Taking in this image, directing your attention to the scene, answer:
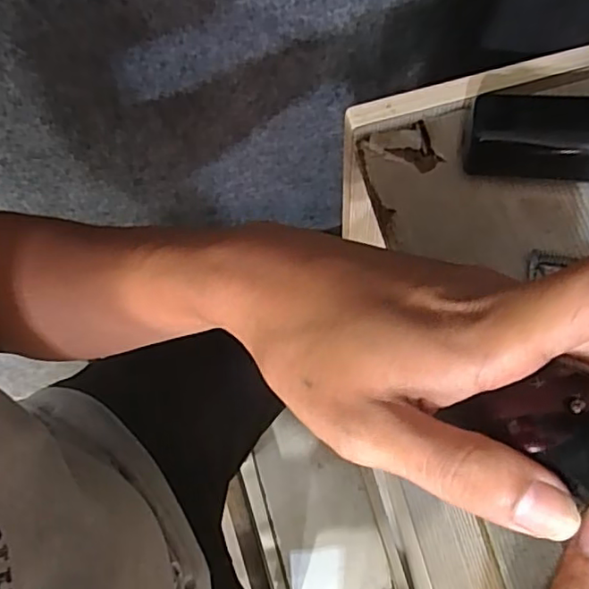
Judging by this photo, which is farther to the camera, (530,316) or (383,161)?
(383,161)

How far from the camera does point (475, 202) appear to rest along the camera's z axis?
1.032 ft

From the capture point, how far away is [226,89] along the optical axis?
0.570 meters

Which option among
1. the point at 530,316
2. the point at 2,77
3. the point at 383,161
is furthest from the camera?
the point at 2,77

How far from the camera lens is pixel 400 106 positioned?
1.046 feet

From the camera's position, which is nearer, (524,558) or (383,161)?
(524,558)

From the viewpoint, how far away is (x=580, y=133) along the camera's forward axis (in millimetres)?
284

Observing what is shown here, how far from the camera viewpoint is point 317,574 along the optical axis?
105.1 centimetres

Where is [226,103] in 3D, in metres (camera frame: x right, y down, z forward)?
(-0.063, -0.178, 0.586)

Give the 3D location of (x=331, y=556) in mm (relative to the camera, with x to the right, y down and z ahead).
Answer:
(70, 492, 1064)

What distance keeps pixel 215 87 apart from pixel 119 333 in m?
0.329

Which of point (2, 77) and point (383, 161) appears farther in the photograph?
point (2, 77)

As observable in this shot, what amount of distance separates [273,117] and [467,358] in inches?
19.60

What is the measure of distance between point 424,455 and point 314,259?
0.082 m

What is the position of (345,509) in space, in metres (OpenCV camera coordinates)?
(0.099, 0.415, 1.095)

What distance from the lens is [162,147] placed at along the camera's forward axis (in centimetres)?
61.3

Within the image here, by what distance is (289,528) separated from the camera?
42.75 inches

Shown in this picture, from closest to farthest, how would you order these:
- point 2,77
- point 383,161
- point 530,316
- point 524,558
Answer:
point 530,316
point 524,558
point 383,161
point 2,77

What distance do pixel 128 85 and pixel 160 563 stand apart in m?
0.394

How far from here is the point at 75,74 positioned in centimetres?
50.7

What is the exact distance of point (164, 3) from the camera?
47.0 cm

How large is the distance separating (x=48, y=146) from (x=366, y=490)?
0.824m

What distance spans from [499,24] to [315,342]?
0.800 ft
